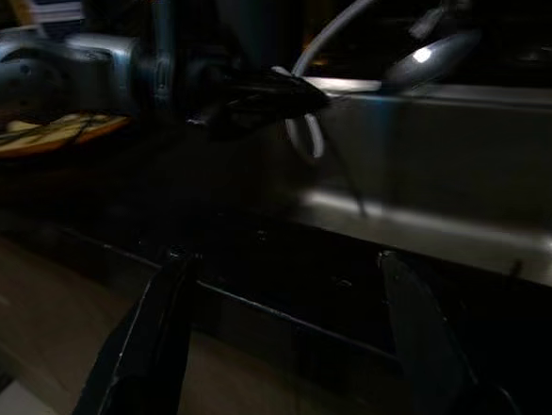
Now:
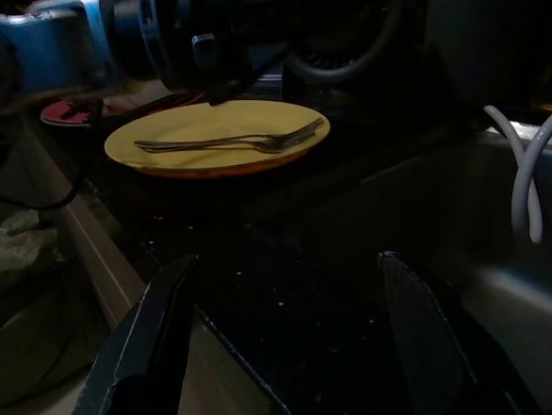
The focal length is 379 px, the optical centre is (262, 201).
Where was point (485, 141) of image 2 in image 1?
hidden
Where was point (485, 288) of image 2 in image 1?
[306, 205]
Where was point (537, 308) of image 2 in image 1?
[341, 210]
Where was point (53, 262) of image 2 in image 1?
out of view
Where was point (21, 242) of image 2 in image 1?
out of view
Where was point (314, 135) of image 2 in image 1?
hidden
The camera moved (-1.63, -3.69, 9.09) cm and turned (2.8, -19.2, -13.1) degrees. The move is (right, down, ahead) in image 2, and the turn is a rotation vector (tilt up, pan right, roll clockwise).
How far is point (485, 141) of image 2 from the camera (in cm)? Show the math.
Same point in image 1: hidden, so can't triangulate
Depth: about 45.3 cm
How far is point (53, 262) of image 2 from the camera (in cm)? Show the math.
Same point in image 1: out of view, so can't triangulate
Depth: about 106.9 cm
